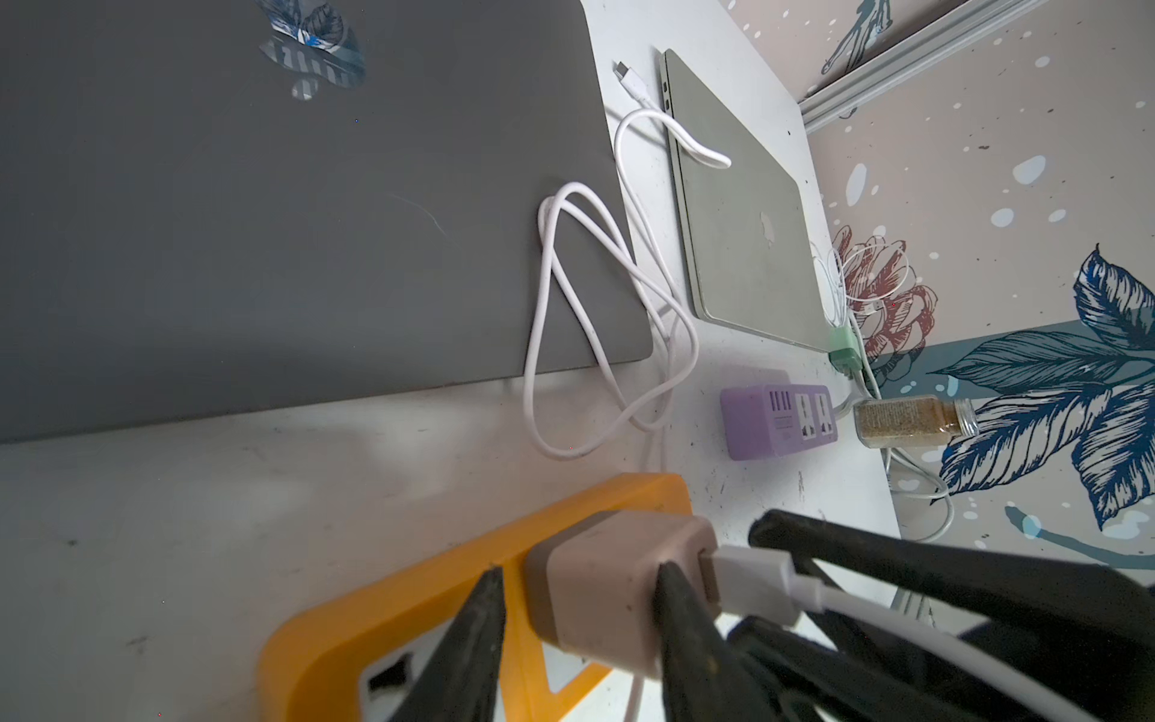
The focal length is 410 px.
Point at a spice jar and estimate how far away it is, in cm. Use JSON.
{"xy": [916, 419], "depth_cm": 49.7}
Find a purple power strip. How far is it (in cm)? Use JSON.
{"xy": [776, 417], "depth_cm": 28.1}
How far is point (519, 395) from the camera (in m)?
0.17
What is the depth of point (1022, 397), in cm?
56.4
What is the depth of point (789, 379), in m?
0.40
